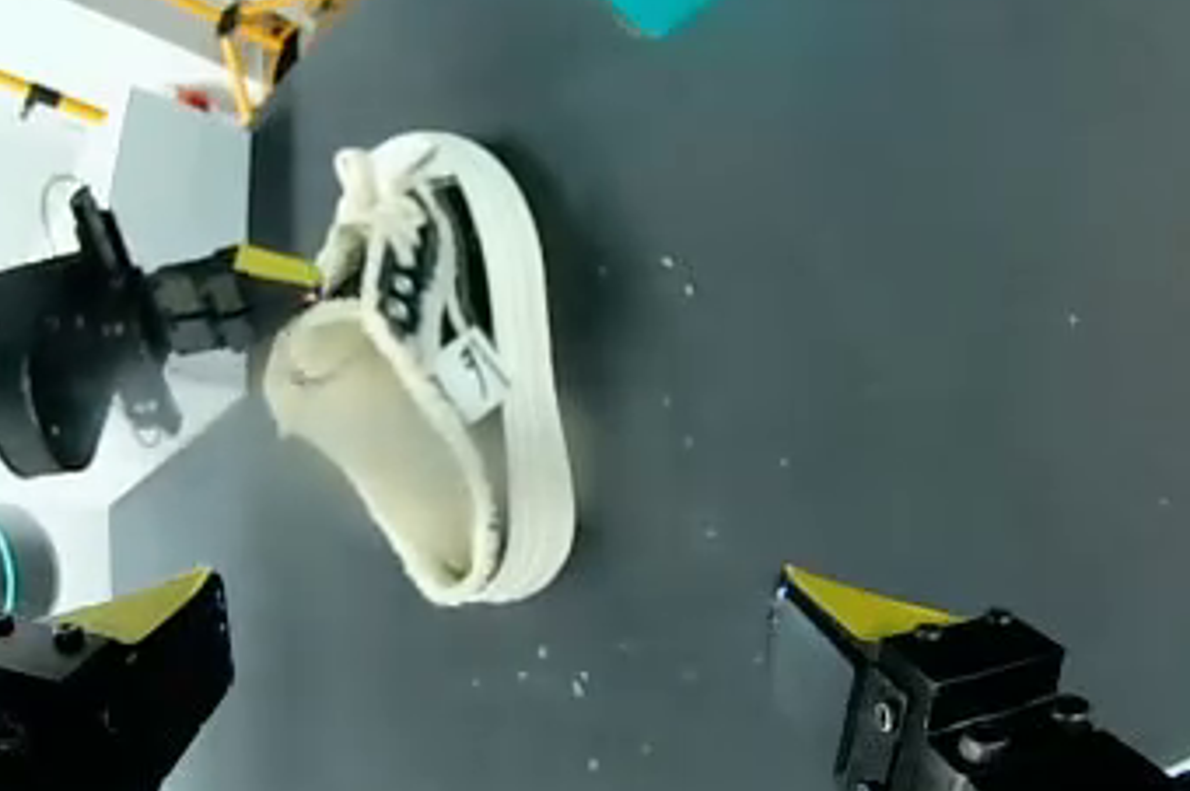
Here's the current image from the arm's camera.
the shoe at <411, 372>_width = 13.8 cm.
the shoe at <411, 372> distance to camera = 31.2 cm.
